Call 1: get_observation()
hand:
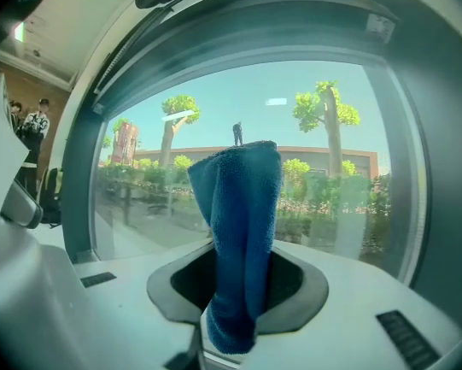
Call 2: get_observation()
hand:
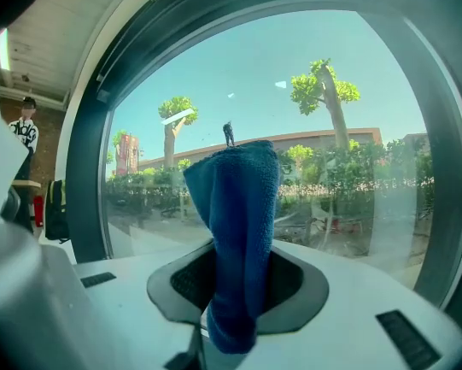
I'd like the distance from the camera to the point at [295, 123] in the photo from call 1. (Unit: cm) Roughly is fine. 18 centimeters or so.
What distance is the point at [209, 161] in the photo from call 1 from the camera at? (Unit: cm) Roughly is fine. About 9 centimeters from the camera.
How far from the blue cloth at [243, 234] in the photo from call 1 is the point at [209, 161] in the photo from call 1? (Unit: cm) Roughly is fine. 5 centimeters or so.
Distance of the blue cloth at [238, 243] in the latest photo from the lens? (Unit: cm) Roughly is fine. About 8 centimeters.
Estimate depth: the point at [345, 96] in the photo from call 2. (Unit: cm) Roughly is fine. It's roughly 13 centimeters from the lens.
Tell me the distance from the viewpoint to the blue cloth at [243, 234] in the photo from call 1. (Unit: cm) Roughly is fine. That's 7 centimeters.
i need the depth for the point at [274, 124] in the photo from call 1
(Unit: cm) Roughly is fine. 20 centimeters.
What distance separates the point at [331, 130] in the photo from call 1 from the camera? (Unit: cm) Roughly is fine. Close to 16 centimeters.
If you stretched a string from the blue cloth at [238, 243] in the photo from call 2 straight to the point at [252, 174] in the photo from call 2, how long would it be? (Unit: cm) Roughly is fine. approx 4 centimeters
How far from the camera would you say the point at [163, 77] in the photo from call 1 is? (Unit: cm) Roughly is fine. That's 22 centimeters.
